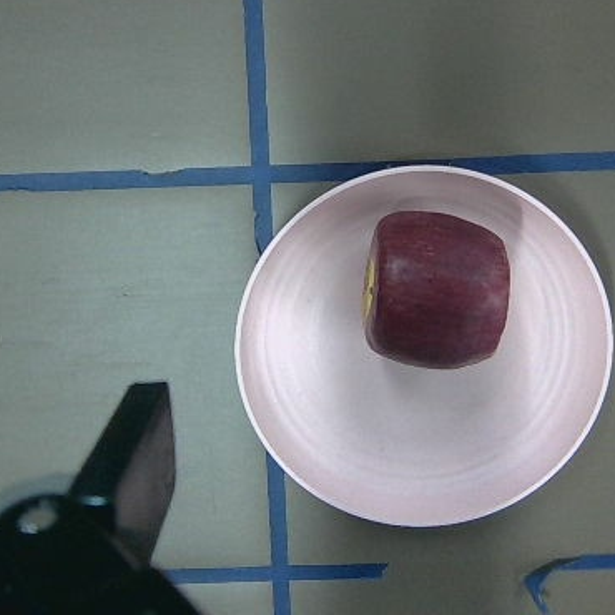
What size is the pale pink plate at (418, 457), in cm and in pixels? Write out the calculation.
Physical size ~ 19.8 cm
Edges: (235, 347), (612, 347)
Size in pixels = 612 - 235 = 377 px
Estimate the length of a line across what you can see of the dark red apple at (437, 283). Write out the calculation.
Physical size ~ 7.4 cm
Edges: (430, 368), (444, 212)
Size in pixels = sqrt((444 - 430)**2 + (368 - 212)**2) = 157 px
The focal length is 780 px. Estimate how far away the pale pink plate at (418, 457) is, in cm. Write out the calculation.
Depth = focal length * physical size / size in pixels = 780 * 19.8 / 377 = 41.0 cm
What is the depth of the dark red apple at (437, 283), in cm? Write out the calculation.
Depth = focal length * physical size / size in pixels = 780 * 7.4 / 157 = 36.8 cm
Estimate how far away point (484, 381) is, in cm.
43.6
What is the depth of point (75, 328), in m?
0.434
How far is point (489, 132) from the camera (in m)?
0.416
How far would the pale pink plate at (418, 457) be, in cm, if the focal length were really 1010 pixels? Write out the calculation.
Depth = focal length * physical size / size in pixels = 1010 * 19.8 / 377 = 53.0 cm
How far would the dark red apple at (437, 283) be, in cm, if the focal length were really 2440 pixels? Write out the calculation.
Depth = focal length * physical size / size in pixels = 2440 * 7.4 / 157 = 115.0 cm
